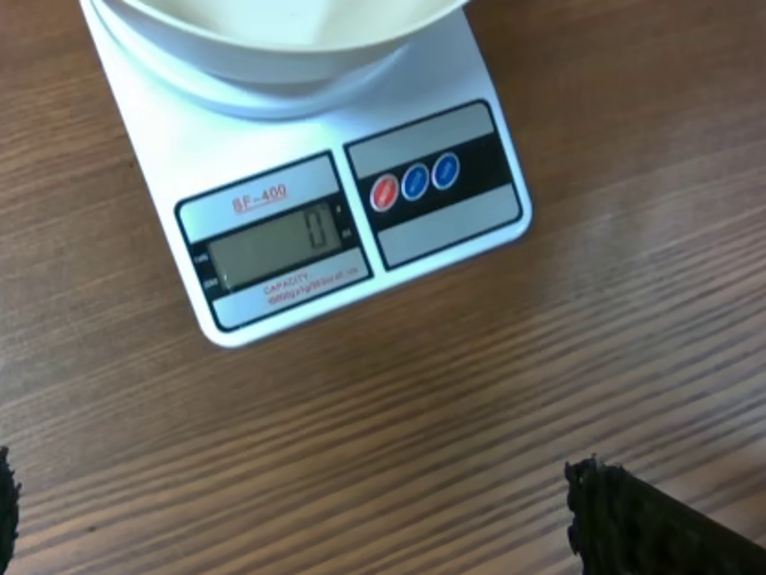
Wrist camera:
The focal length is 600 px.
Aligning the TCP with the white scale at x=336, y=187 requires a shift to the right.
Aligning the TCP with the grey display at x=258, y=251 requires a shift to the left.
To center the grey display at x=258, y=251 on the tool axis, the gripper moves 1.9 cm left and 2.3 cm down.
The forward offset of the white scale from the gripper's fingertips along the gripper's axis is 16.5 cm.
